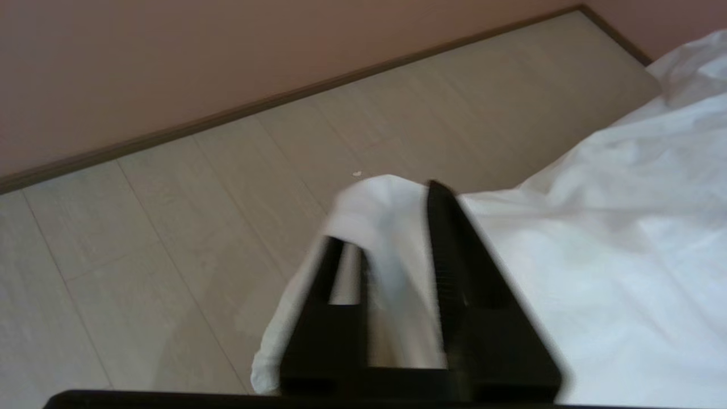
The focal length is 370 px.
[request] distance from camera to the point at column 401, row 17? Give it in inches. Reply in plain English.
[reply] Approximately 46.8 inches.
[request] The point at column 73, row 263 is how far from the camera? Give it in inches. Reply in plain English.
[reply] I'd say 31.9 inches.
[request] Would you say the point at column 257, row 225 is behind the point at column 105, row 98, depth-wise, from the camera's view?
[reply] yep
